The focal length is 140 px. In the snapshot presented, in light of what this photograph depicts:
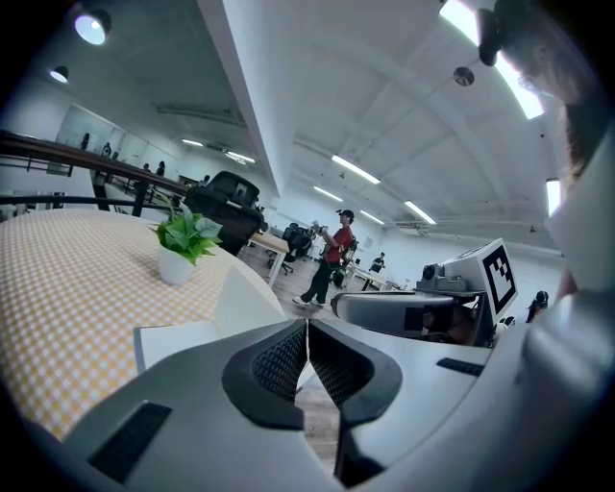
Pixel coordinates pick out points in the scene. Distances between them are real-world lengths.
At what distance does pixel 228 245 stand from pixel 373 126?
3.43 metres

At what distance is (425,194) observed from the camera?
3.58 metres

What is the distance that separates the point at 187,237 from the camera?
277mm

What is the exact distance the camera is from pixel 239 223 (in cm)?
88.8

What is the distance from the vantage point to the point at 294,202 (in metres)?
5.10

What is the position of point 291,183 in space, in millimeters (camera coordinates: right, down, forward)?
(-574, -2390, 5085)

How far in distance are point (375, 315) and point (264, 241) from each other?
5.371 feet

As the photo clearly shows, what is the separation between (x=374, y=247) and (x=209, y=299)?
595.1cm

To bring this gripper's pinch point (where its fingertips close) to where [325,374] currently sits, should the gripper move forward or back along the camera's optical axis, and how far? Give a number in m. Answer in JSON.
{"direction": "back", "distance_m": 0.030}

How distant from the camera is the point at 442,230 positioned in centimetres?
386.6

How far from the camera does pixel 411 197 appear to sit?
407.4 centimetres

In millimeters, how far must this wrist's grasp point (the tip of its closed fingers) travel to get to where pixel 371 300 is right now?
47

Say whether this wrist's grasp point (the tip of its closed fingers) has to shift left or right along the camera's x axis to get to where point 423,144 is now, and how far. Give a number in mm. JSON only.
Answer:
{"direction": "right", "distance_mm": 2348}

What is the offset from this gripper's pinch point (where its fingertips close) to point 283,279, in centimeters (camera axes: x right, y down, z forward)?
(-48.7, 59.8, 282.6)

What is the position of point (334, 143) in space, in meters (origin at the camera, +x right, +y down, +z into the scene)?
(0.729, -2.748, 3.320)

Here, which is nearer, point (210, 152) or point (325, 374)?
point (325, 374)

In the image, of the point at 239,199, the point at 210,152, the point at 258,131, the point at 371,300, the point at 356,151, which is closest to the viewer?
the point at 371,300

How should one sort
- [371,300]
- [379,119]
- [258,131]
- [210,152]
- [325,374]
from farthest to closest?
1. [210,152]
2. [379,119]
3. [258,131]
4. [371,300]
5. [325,374]

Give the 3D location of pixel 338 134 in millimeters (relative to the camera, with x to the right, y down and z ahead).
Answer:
(757, -2735, 2930)

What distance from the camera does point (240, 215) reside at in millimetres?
851

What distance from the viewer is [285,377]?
0.07 m

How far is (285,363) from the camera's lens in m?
0.07

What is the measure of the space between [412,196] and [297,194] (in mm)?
3974

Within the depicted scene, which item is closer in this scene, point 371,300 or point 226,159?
point 371,300

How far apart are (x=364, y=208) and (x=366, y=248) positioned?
63.24 inches

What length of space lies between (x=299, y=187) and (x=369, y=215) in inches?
114.81

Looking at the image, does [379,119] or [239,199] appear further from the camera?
[379,119]
